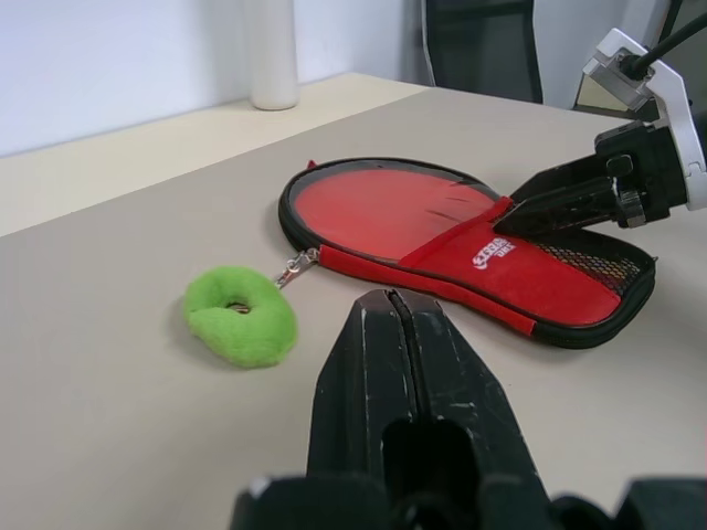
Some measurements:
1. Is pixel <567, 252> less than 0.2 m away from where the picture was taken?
No.
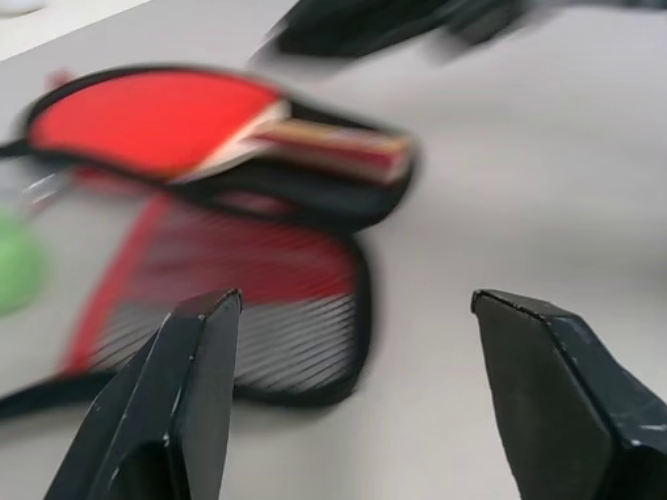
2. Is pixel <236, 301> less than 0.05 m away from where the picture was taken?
No.
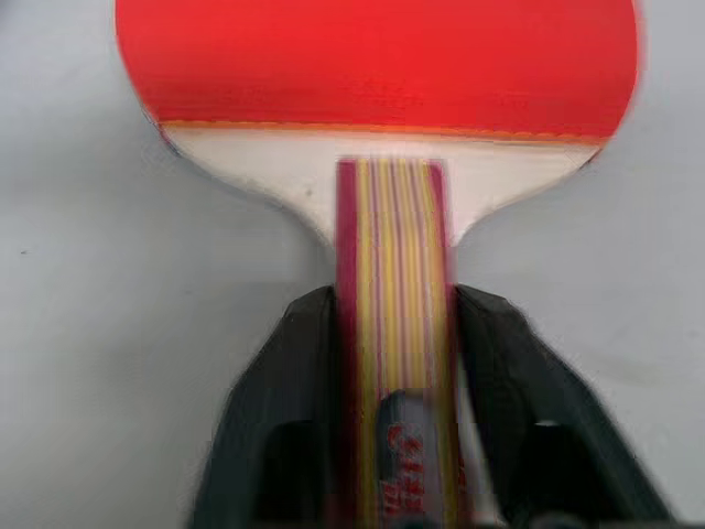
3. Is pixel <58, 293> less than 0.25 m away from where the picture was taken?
Yes.
